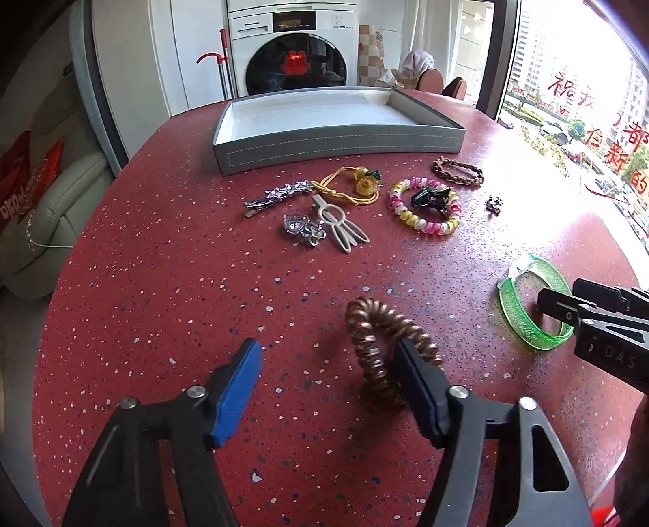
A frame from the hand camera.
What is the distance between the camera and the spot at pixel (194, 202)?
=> 20.2 cm
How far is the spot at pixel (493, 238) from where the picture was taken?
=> 17.5 cm
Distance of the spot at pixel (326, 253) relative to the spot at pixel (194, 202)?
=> 13.9 cm
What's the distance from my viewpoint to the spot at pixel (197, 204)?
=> 20.0 cm
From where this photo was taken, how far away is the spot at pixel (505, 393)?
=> 10.5 cm
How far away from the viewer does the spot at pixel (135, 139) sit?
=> 69.9 cm
